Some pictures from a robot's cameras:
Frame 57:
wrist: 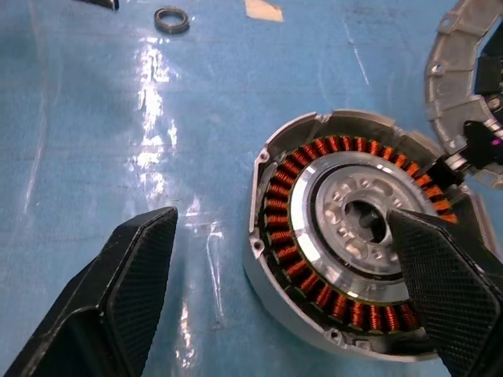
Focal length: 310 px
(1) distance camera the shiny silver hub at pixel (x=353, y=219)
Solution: Its depth is about 117mm.
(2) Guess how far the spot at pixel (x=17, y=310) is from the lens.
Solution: 106mm, roughly.
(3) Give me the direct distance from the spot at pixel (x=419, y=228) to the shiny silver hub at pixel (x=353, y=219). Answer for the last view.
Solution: That's roughly 35mm.
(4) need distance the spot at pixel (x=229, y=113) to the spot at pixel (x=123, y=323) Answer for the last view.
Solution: Approximately 127mm.
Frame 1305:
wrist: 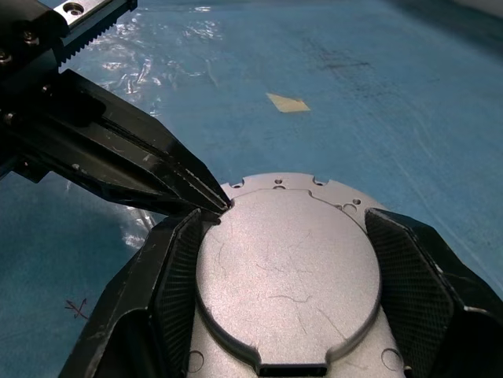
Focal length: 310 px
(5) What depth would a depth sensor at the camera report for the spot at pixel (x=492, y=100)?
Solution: 276mm, roughly.
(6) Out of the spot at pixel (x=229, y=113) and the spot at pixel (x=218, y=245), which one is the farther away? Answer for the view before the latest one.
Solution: The spot at pixel (x=229, y=113) sits farther back.
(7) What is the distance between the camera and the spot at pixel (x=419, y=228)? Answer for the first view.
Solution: It's about 83mm away.
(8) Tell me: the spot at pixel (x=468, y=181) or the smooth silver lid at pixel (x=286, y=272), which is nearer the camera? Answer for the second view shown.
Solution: The smooth silver lid at pixel (x=286, y=272), by the look of it.
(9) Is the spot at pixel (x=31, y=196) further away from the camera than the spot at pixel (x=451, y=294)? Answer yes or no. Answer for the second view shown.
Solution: Yes.
